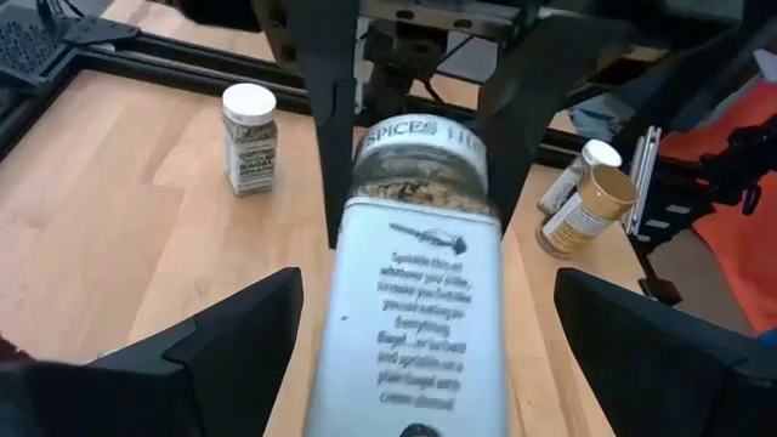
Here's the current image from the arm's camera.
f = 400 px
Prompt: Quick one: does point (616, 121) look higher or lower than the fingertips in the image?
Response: Higher.

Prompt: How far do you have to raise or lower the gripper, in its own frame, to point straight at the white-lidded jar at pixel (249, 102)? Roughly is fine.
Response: 4 centimetres up.

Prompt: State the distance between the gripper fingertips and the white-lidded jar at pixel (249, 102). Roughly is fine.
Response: 30 centimetres.

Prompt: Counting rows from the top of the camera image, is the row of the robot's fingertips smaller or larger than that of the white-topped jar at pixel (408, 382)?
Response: Smaller.

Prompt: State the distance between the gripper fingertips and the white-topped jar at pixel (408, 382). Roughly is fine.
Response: 3 centimetres.

